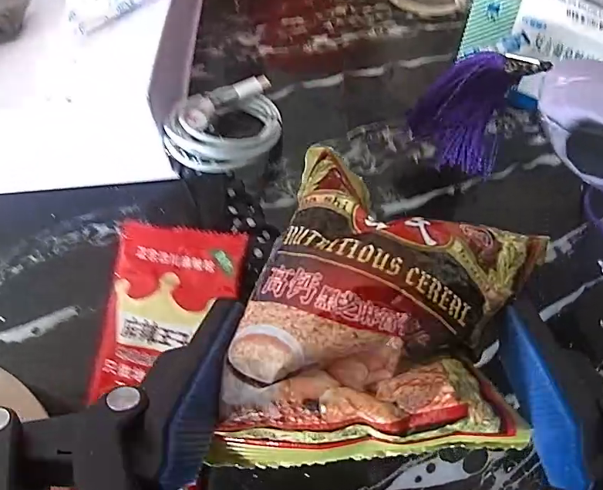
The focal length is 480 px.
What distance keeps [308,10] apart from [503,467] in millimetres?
363

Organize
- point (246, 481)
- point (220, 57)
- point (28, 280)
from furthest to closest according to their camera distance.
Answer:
1. point (220, 57)
2. point (28, 280)
3. point (246, 481)

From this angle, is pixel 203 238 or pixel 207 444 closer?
pixel 207 444

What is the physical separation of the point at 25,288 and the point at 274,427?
0.718 ft

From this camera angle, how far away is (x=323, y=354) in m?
0.101

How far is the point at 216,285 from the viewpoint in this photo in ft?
0.735

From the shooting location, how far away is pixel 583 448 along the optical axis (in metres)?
0.066

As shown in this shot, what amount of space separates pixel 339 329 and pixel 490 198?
211mm

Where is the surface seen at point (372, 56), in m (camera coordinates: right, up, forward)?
(0.052, 0.142, 0.338)

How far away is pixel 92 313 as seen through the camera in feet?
0.801

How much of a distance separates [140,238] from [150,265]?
1.7cm

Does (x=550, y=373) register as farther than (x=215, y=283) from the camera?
No

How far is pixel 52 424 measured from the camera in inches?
3.14

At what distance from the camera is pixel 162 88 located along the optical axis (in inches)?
10.04

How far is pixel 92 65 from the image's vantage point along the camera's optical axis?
331 mm

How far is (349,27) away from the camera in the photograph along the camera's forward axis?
355 millimetres

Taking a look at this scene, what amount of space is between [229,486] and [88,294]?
127mm

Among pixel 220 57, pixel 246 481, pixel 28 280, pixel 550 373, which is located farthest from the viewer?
pixel 220 57

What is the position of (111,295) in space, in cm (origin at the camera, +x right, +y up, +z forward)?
(-9.7, -2.8, 22.9)

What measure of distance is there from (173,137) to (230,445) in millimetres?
189

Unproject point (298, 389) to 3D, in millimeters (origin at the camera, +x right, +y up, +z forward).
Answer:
(-1, -31, 100)

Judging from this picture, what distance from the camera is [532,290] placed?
247 millimetres
